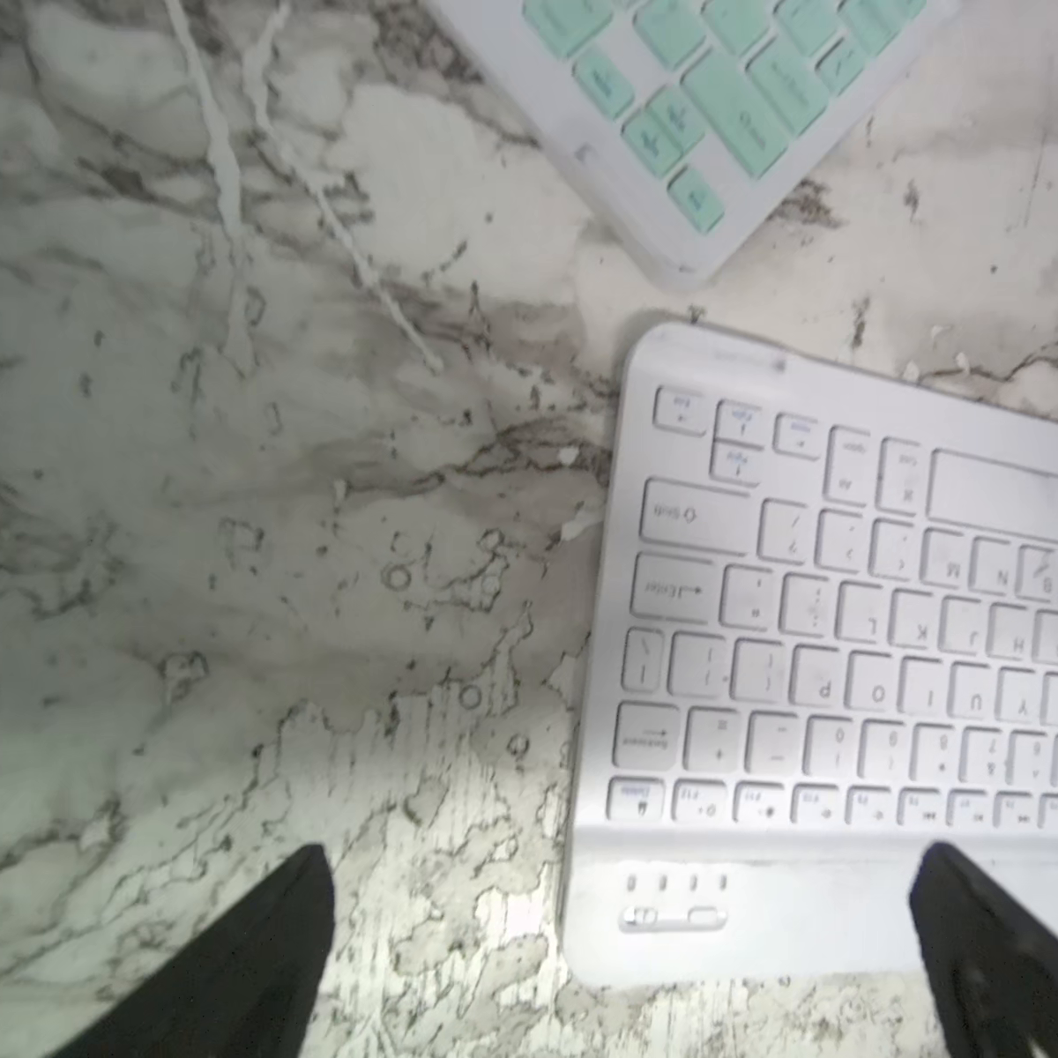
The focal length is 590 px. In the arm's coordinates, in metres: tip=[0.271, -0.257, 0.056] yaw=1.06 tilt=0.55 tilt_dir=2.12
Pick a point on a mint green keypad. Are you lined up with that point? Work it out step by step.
Mint green keypad: at (674, 38)
Spot straight below the gripper: (555, 764)
Offset right in the picture: about 0.029 m
Offset up in the picture: about 0.169 m
Picture right, in the arm's axes = (cos(yaw), sin(yaw)) = (cos(1.06), sin(1.06)) = (0.489, 0.872)
Picture up, in the arm's axes = (-sin(yaw), cos(yaw)) = (-0.872, 0.489)
Move = offset right * picture right + offset up * picture up = 0.029 * (0.489, 0.872) + 0.169 * (-0.872, 0.489) = (-0.133, 0.108) m
Goal = tip + move = (0.271, -0.257) + (-0.133, 0.108) = (0.138, -0.149) m
Length of the move = sqrt((-0.133)^2 + 0.108^2) = 0.171 m
Lined up (within 0.02 m)? 0.171 >= 0.02, so no
